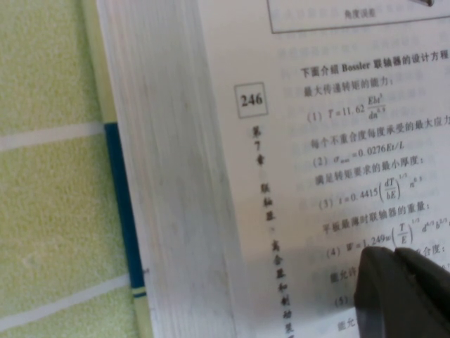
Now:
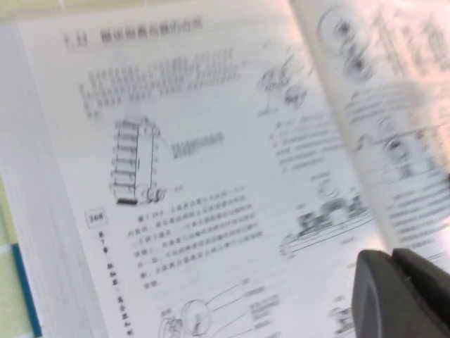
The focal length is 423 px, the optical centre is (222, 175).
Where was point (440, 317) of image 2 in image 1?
on the gripper
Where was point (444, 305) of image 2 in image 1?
on the gripper
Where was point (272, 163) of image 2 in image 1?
out of view
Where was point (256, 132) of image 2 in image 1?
out of view
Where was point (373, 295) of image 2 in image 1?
on the gripper
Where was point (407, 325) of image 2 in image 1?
on the gripper
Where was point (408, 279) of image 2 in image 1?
on the gripper
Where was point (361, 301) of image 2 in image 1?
on the gripper
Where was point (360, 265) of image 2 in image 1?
on the gripper
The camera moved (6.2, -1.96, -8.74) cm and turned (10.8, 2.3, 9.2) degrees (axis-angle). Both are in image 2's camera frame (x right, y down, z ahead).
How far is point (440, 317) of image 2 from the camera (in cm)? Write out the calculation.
Match in image 1: it moves with the camera, so can't triangulate
Depth ≈ 8.5 cm
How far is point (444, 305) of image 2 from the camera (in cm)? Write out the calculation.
Match in image 1: it moves with the camera, so can't triangulate
Depth ≈ 8.6 cm
